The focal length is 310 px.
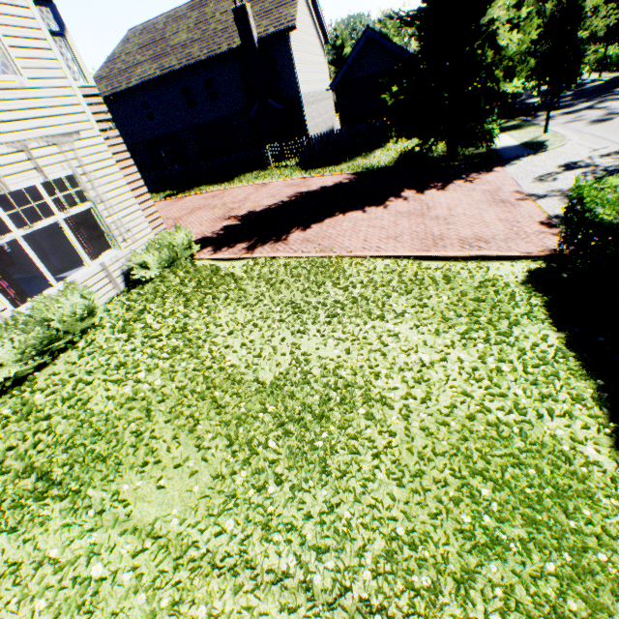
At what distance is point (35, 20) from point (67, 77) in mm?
968

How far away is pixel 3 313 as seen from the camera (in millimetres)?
5711

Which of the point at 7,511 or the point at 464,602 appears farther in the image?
the point at 7,511

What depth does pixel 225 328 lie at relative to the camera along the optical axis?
20.9ft

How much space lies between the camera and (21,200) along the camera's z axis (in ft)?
32.0

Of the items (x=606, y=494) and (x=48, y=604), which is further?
(x=606, y=494)

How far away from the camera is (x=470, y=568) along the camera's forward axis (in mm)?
2898

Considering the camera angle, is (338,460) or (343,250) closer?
(338,460)

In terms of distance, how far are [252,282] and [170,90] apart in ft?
78.0

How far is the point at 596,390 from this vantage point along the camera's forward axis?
430cm

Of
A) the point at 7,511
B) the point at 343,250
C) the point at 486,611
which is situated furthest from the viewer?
the point at 343,250

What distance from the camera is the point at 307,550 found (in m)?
3.17

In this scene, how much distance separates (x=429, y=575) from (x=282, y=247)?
8.39 metres

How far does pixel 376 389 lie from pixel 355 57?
22.5 meters

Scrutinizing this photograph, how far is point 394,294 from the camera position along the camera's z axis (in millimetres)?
6805

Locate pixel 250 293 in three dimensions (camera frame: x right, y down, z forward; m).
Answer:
(-1.43, -0.38, 7.43)

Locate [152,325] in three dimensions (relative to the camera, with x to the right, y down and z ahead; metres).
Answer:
(-3.16, 0.32, 6.21)

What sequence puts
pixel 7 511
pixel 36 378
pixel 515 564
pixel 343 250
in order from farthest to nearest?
1. pixel 343 250
2. pixel 36 378
3. pixel 7 511
4. pixel 515 564

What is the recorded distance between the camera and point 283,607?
2787mm

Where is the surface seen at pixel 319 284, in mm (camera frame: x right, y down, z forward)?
(246, -598, 7500)

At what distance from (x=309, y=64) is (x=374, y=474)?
28117 millimetres

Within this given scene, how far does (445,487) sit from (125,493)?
380cm

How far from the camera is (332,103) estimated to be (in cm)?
2928
